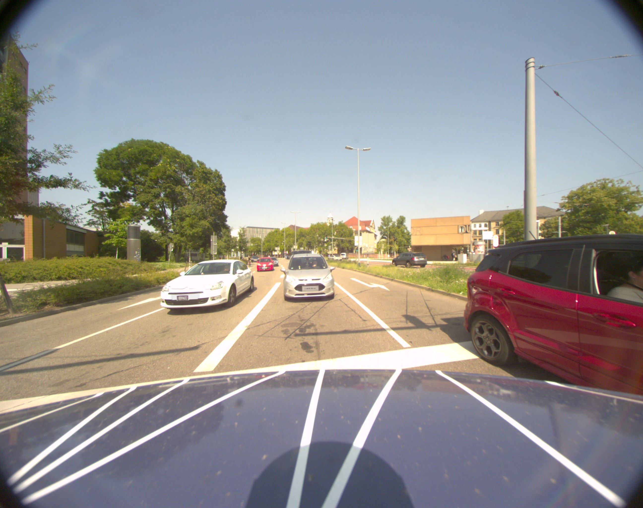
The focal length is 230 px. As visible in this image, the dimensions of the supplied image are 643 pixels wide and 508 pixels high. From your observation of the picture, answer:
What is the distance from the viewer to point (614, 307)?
2.42 m

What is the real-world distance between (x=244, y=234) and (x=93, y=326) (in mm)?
35665

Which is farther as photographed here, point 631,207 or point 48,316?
point 631,207

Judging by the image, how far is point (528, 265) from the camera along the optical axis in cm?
264

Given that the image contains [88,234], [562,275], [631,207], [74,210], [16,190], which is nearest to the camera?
[562,275]

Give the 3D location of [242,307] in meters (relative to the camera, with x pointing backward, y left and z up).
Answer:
(-7.40, 2.64, -1.68)

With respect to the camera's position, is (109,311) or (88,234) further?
(88,234)

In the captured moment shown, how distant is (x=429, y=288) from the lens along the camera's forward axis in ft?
29.1

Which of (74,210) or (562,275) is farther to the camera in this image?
(74,210)

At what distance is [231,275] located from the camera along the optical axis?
24.5 ft

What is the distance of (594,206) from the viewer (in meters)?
56.9

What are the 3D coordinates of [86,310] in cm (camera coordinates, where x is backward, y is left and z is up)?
(-771, 805, -184)

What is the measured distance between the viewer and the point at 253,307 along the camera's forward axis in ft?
24.3

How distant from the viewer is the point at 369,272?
15.7 m

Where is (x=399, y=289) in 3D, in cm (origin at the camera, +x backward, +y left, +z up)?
(-991, -336, -145)

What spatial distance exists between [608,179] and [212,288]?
9643 centimetres

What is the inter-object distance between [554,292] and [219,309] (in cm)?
684

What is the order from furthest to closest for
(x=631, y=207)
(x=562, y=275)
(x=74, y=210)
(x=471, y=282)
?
1. (x=631, y=207)
2. (x=74, y=210)
3. (x=471, y=282)
4. (x=562, y=275)

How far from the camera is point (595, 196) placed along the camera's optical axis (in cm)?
5873

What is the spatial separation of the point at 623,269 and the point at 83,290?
1328 cm

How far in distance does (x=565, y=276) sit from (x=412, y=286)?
7.44 metres

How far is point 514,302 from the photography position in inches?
101

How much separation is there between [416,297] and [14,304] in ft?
41.5
